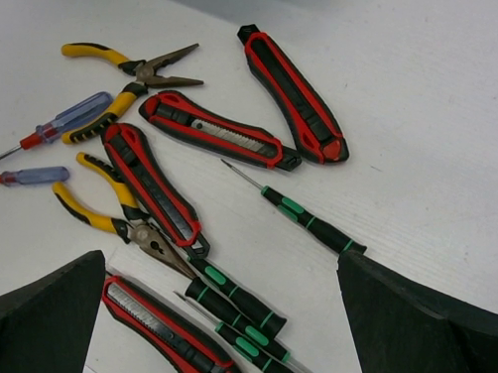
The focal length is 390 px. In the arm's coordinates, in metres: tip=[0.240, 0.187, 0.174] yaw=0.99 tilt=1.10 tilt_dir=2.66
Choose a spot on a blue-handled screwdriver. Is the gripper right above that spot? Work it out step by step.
Blue-handled screwdriver: pixel (85, 111)
Going straight down, the gripper lands at: (266, 283)
Offset right in the picture ≈ -0.168 m
Offset up in the picture ≈ 0.167 m
Picture right, in the arm's axes = (cos(yaw), sin(yaw)) = (cos(0.99), sin(0.99)) = (0.549, 0.836)
Picture up, in the arm's axes = (-sin(yaw), cos(yaw)) = (-0.836, 0.549)
Move = offset right * picture right + offset up * picture up = -0.168 * (0.549, 0.836) + 0.167 * (-0.836, 0.549) = (-0.232, -0.049) m
New position = tip + move = (0.240, 0.187) + (-0.232, -0.049) = (0.008, 0.138) m
Length of the move = sqrt((-0.232)^2 + (-0.049)^2) = 0.237 m
Lined up (within 0.02 m)? 0.237 >= 0.02, so no
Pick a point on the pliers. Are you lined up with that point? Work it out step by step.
Pliers: pixel (141, 68)
Going straight down, the gripper lands at: (266, 283)
Offset right in the picture ≈ -0.113 m
Offset up in the picture ≈ 0.207 m
Picture right, in the arm's axes = (cos(yaw), sin(yaw)) = (cos(0.99), sin(0.99)) = (0.549, 0.836)
Picture up, in the arm's axes = (-sin(yaw), cos(yaw)) = (-0.836, 0.549)
Move = offset right * picture right + offset up * picture up = -0.113 * (0.549, 0.836) + 0.207 * (-0.836, 0.549) = (-0.235, 0.019) m
New position = tip + move = (0.240, 0.187) + (-0.235, 0.019) = (0.005, 0.206) m
Length of the move = sqrt((-0.235)^2 + 0.019^2) = 0.236 m
Lined up (within 0.02 m)? 0.236 >= 0.02, so no
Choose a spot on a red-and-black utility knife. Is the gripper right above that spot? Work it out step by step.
Red-and-black utility knife: pixel (316, 133)
Going straight down, the gripper lands at: (266, 283)
Offset right in the picture ≈ 0.049 m
Offset up in the picture ≈ 0.121 m
Picture right, in the arm's axes = (cos(yaw), sin(yaw)) = (cos(0.99), sin(0.99)) = (0.549, 0.836)
Picture up, in the arm's axes = (-sin(yaw), cos(yaw)) = (-0.836, 0.549)
Move = offset right * picture right + offset up * picture up = 0.049 * (0.549, 0.836) + 0.121 * (-0.836, 0.549) = (-0.074, 0.107) m
New position = tip + move = (0.240, 0.187) + (-0.074, 0.107) = (0.166, 0.294) m
Length of the move = sqrt((-0.074)^2 + 0.107^2) = 0.130 m
Lined up (within 0.02 m)? 0.130 >= 0.02, so no
